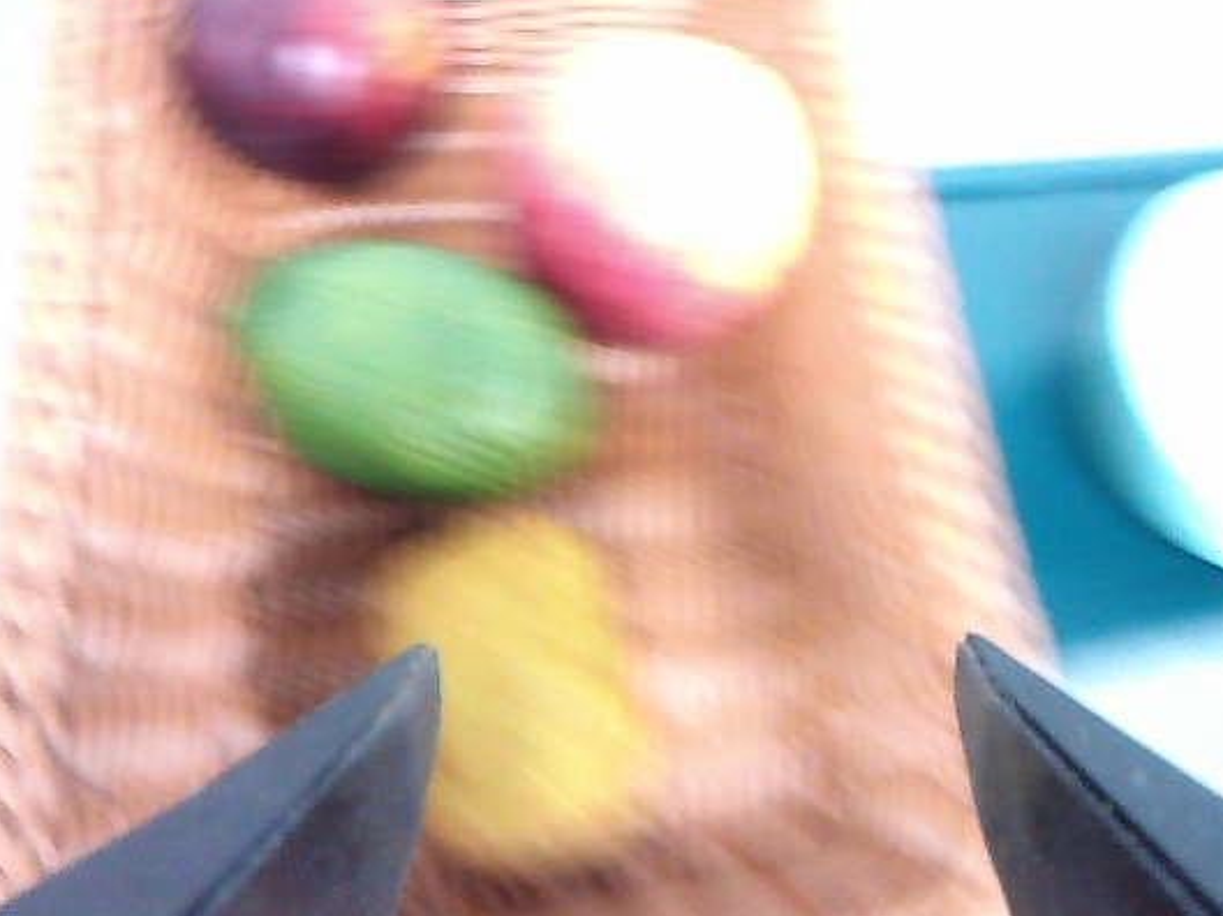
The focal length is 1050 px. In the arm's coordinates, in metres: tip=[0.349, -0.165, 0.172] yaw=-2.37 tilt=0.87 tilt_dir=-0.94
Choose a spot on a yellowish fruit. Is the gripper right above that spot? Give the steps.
Yellowish fruit: pixel (512, 704)
Spot straight below the gripper: (622, 802)
Offset right in the image ~ -0.023 m
Offset up in the image ~ 0.017 m
Image right, in the arm's axes = (cos(yaw), sin(yaw)) = (cos(-2.37), sin(-2.37)) = (-0.717, -0.697)
Image up, in the arm's axes = (-sin(yaw), cos(yaw)) = (0.697, -0.717)
Move = offset right * image right + offset up * image up = -0.023 * (-0.717, -0.697) + 0.017 * (0.697, -0.717) = (0.028, 0.004) m
Target = tip + move = (0.349, -0.165) + (0.028, 0.004) = (0.377, -0.161) m
Distance to move = sqrt(0.028**2 + 0.004**2) = 0.028 m
Lined up (within 0.02 m)? 0.028 >= 0.02, so no
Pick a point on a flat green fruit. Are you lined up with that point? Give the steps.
Flat green fruit: pixel (419, 368)
Spot straight below the gripper: (622, 802)
Offset right in the image ~ -0.049 m
Offset up in the image ~ 0.083 m
Image right, in the arm's axes = (cos(yaw), sin(yaw)) = (cos(-2.37), sin(-2.37)) = (-0.717, -0.697)
Image up, in the arm's axes = (-sin(yaw), cos(yaw)) = (0.697, -0.717)
Move = offset right * image right + offset up * image up = -0.049 * (-0.717, -0.697) + 0.083 * (0.697, -0.717) = (0.093, -0.025) m
Target = tip + move = (0.349, -0.165) + (0.093, -0.025) = (0.442, -0.190) m
Distance to move = sqrt(0.093**2 + (-0.025)**2) = 0.096 m
Lined up (within 0.02 m)? 0.096 >= 0.02, so no
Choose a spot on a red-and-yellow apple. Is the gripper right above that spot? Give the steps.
Red-and-yellow apple: pixel (673, 183)
Spot straight below the gripper: (622, 802)
Offset right in the image ~ 0.003 m
Offset up in the image ~ 0.124 m
Image right, in the arm's axes = (cos(yaw), sin(yaw)) = (cos(-2.37), sin(-2.37)) = (-0.717, -0.697)
Image up, in the arm's axes = (-sin(yaw), cos(yaw)) = (0.697, -0.717)
Move = offset right * image right + offset up * image up = 0.003 * (-0.717, -0.697) + 0.124 * (0.697, -0.717) = (0.084, -0.091) m
Target = tip + move = (0.349, -0.165) + (0.084, -0.091) = (0.433, -0.256) m
Distance to move = sqrt(0.084**2 + (-0.091)**2) = 0.124 m
Lined up (within 0.02 m)? 0.124 >= 0.02, so no
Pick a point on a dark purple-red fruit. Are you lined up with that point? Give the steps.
Dark purple-red fruit: pixel (304, 49)
Spot straight below the gripper: (622, 802)
Offset right in the image ~ -0.082 m
Offset up in the image ~ 0.157 m
Image right, in the arm's axes = (cos(yaw), sin(yaw)) = (cos(-2.37), sin(-2.37)) = (-0.717, -0.697)
Image up, in the arm's axes = (-sin(yaw), cos(yaw)) = (0.697, -0.717)
Move = offset right * image right + offset up * image up = -0.082 * (-0.717, -0.697) + 0.157 * (0.697, -0.717) = (0.168, -0.055) m
Target = tip + move = (0.349, -0.165) + (0.168, -0.055) = (0.517, -0.220) m
Distance to move = sqrt(0.168**2 + (-0.055)**2) = 0.177 m
Lined up (within 0.02 m)? 0.177 >= 0.02, so no
